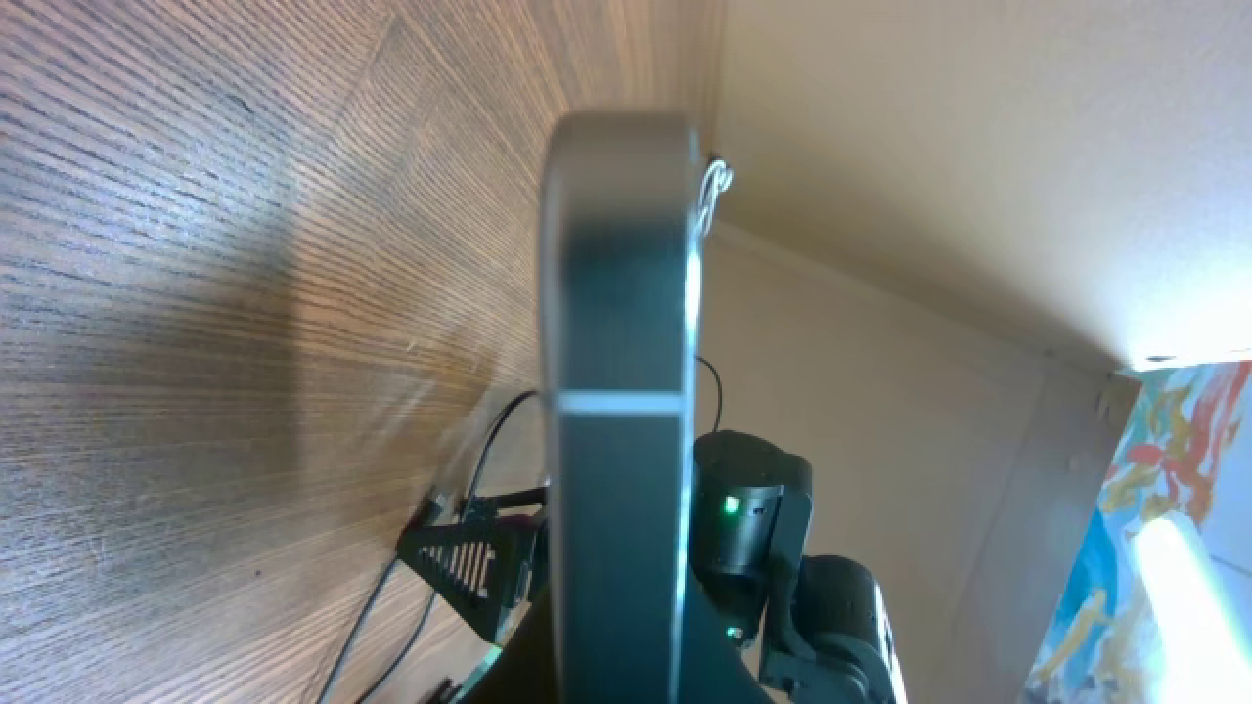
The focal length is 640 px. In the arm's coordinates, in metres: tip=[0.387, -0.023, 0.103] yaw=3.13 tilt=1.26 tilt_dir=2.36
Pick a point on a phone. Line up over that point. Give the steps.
Phone: pixel (625, 392)
Going straight down, the gripper lands at: (6, 278)
Error right in the picture ≈ 0.011 m
Error up in the picture ≈ 0.051 m (measured in the arm's xy plane; from this camera angle, the point appears below the landing spot)
Picture right, in the arm's axes = (cos(yaw), sin(yaw)) = (cos(3.13), sin(3.13)) = (-1.000, 0.012)
Picture up, in the arm's axes = (-sin(yaw), cos(yaw)) = (-0.012, -1.000)
Move = error right * picture right + error up * picture up = 0.011 * (-1.000, 0.012) + 0.051 * (-0.012, -1.000) = (-0.012, -0.051) m
New position = tip + move = (0.387, -0.023) + (-0.012, -0.051) = (0.375, -0.074) m
Length of the move = sqrt((-0.012)^2 + (-0.051)^2) = 0.052 m
Lined up already (within 0.02 m)? 0.052 >= 0.02, so no
